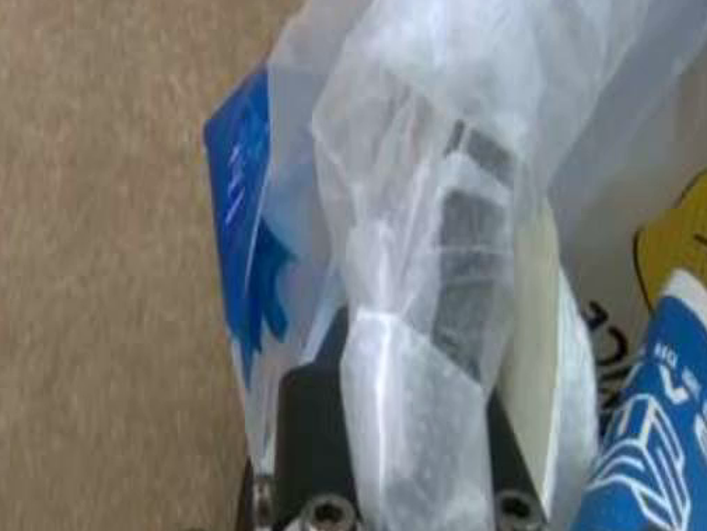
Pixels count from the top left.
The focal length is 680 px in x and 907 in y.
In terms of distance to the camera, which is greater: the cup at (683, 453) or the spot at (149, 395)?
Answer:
the spot at (149, 395)
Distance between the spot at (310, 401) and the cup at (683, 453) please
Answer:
about 72 millimeters
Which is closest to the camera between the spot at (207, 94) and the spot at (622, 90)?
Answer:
the spot at (622, 90)
